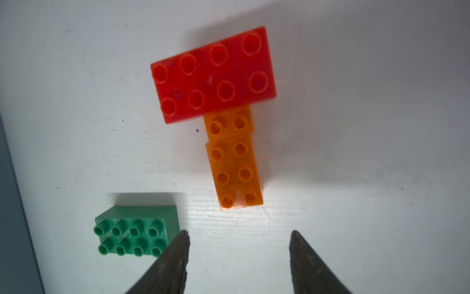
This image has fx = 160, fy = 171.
If a tool sweeps the orange brick at (230, 154) leftward in the camera image, does the orange brick at (230, 154) get closer to the dark green brick at (137, 231)?
yes
Which side of the orange brick at (230, 154), left or right as the camera sees it, would you poke so that it slides farther from the dark green brick at (137, 231)?
left
